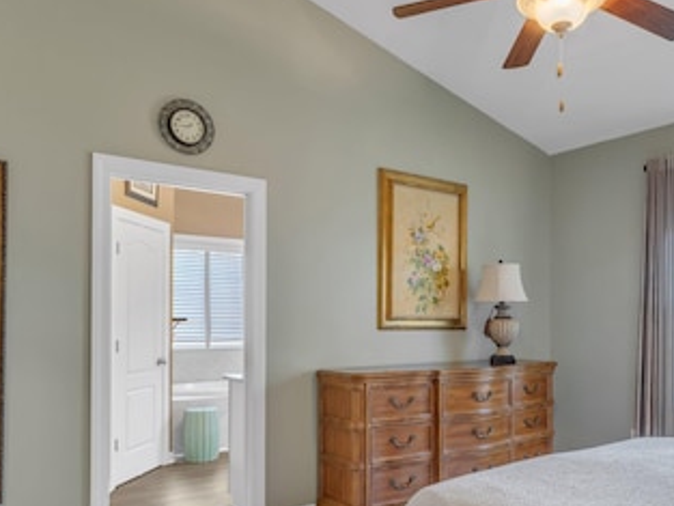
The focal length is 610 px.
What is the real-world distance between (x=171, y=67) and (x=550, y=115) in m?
2.62

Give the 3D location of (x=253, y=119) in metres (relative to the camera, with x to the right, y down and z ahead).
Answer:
(-0.47, -0.77, 3.85)

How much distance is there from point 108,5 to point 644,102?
3.29 m

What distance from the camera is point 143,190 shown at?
599cm

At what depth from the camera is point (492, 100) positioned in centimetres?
455

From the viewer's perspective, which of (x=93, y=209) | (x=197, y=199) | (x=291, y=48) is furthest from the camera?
(x=197, y=199)

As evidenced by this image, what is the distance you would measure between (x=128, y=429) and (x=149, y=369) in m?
0.61

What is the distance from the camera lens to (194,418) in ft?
18.9

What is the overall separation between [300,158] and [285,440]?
176 centimetres

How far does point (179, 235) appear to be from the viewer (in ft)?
21.9

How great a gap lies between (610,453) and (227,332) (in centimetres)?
533

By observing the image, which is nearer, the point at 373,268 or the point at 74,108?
the point at 74,108

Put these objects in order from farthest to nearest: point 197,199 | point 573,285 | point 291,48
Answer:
point 197,199, point 573,285, point 291,48

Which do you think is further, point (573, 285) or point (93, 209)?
point (573, 285)

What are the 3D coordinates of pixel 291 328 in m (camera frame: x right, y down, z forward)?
(-0.26, 0.48, 3.83)

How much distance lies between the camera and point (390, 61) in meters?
4.36

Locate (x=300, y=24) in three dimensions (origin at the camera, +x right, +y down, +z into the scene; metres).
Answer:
(-0.20, -1.39, 4.06)

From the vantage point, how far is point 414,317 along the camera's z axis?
14.1 feet

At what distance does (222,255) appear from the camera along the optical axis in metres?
6.94

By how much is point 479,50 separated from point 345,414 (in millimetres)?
2464

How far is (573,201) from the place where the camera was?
484 cm

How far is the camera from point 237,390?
4.08 meters
